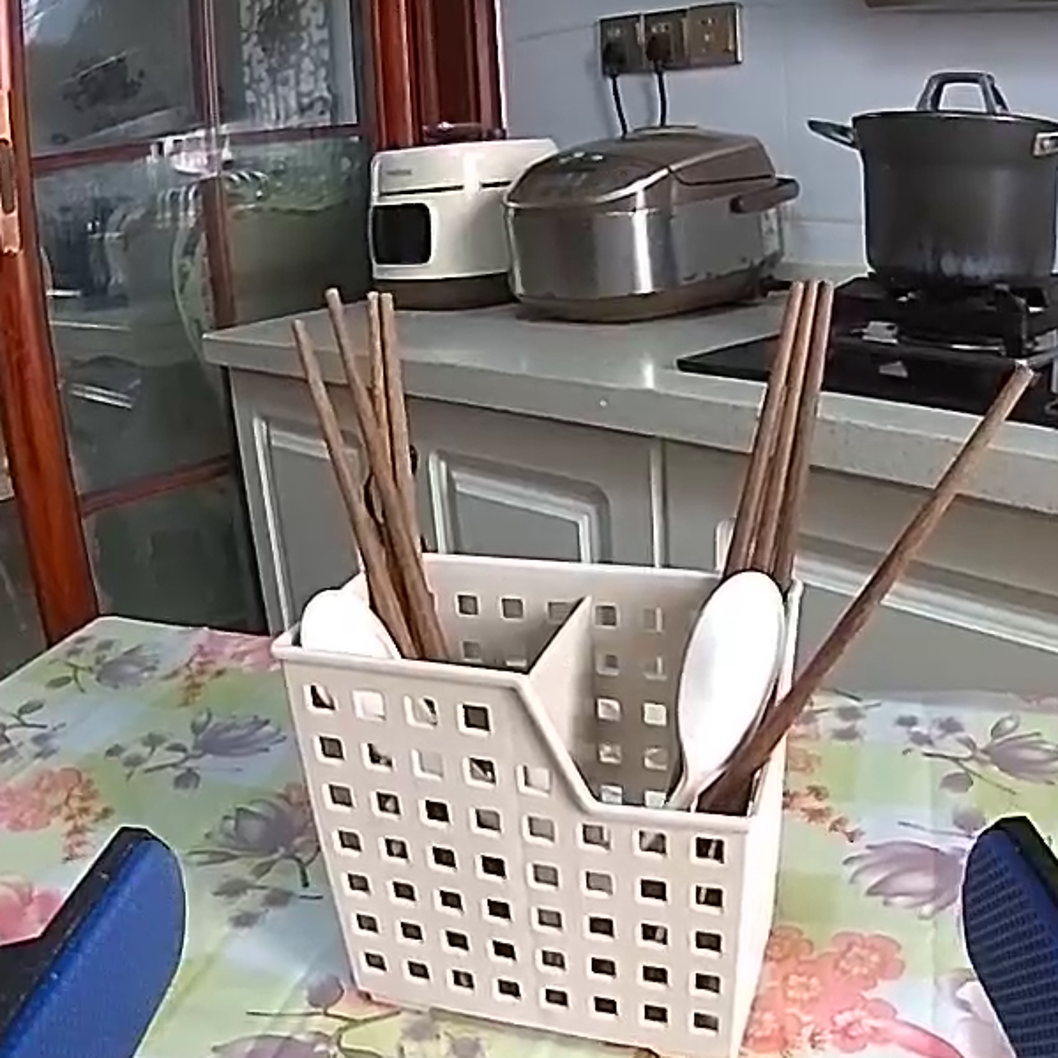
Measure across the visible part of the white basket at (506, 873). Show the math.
Real span ≈ 15.9 cm
Opposite edges: (508, 1021), (538, 563)
Span in the image = sqrt((538 - 508)^2 + (1021 - 563)^2) = 459 px
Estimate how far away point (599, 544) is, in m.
1.023
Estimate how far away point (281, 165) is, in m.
1.626
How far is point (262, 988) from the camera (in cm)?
38.2
